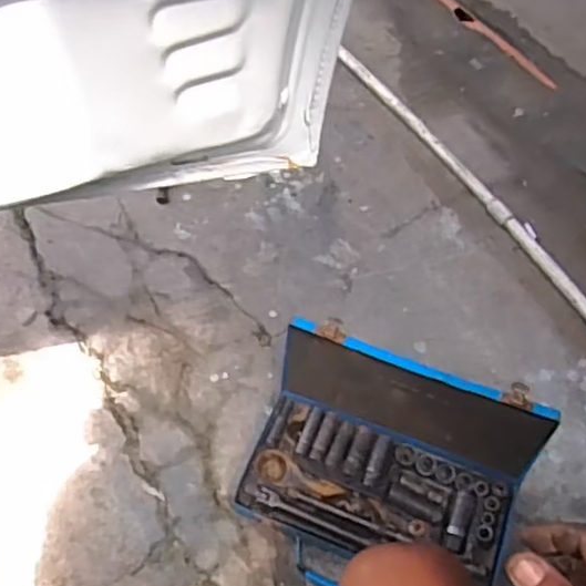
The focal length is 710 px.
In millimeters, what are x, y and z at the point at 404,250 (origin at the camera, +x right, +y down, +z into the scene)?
(167, -63, 1050)

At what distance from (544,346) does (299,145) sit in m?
0.657

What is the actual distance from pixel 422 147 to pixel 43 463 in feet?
2.400

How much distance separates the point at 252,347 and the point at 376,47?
662 mm

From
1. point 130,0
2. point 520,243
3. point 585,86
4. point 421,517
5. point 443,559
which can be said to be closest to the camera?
point 130,0

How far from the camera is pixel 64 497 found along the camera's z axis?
84.5 centimetres

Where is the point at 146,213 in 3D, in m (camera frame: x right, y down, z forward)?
(-0.219, -0.120, 1.074)

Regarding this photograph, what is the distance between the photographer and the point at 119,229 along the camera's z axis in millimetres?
1059

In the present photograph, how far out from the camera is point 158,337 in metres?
0.954

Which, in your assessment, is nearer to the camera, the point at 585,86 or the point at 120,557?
the point at 120,557

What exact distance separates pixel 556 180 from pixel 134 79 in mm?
938

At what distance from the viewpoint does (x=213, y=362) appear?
3.070 feet

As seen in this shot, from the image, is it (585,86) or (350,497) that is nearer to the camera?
(350,497)

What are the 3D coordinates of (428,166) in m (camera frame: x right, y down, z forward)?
(0.218, -0.204, 1.133)

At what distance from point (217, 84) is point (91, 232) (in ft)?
2.454

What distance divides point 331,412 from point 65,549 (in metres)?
0.338

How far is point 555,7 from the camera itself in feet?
4.481

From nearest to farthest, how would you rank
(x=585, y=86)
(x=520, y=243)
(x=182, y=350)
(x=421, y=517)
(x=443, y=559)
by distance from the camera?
(x=443, y=559) → (x=421, y=517) → (x=182, y=350) → (x=520, y=243) → (x=585, y=86)

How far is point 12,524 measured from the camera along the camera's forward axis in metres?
0.827

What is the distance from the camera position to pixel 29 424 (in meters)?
0.898

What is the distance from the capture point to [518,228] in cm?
105.1

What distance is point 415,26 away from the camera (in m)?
1.320
